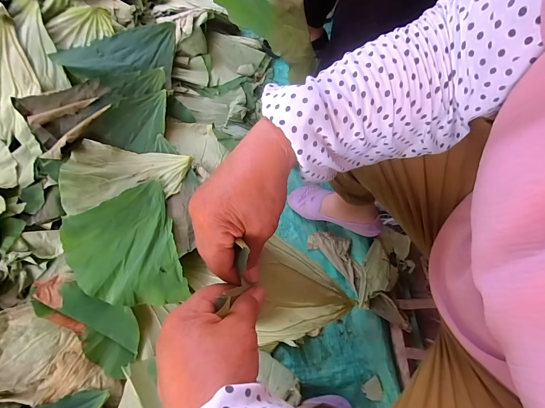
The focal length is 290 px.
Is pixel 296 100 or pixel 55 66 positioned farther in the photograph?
pixel 55 66

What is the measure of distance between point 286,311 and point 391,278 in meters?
0.466

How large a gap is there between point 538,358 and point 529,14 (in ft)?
0.785

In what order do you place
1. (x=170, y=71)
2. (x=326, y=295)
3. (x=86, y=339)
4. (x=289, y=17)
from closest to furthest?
(x=326, y=295) < (x=289, y=17) < (x=86, y=339) < (x=170, y=71)

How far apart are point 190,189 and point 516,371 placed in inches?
27.11

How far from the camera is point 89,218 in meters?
0.646

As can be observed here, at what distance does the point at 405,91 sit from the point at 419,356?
0.599 metres

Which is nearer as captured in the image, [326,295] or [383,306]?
[326,295]

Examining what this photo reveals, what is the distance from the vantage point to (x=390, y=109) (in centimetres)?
25.9

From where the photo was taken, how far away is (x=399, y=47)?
0.252 meters

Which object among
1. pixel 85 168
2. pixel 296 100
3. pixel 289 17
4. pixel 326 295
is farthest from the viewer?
pixel 85 168

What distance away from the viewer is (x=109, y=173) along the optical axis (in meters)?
0.704

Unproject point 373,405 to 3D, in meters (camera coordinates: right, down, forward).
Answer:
(0.218, 0.438, 0.624)

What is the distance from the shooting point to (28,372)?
0.576m

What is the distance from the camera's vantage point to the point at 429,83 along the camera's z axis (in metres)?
0.254

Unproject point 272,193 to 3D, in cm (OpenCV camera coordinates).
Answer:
(0.0, -0.8, 23.8)

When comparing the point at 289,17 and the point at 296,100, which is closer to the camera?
the point at 296,100

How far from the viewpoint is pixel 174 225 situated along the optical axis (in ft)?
2.306

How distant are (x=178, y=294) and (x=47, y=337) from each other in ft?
0.920

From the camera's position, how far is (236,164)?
0.782ft

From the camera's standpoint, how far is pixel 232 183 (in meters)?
0.230

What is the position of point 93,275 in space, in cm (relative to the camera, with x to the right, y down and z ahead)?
(-39.0, 15.5, 62.8)

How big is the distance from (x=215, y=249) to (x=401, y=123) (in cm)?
20.7
